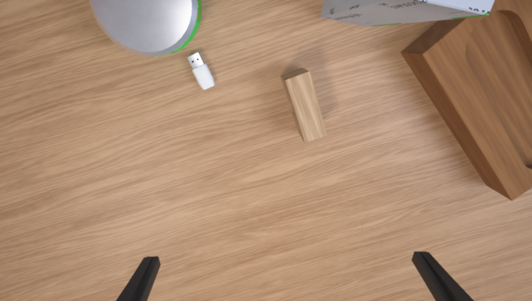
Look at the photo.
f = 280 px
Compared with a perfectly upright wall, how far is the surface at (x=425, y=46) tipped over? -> About 0 deg
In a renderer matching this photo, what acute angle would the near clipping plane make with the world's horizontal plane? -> About 22 deg
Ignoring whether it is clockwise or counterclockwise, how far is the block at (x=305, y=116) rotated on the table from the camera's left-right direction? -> About 71 deg
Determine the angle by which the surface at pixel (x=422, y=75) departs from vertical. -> About 0 deg
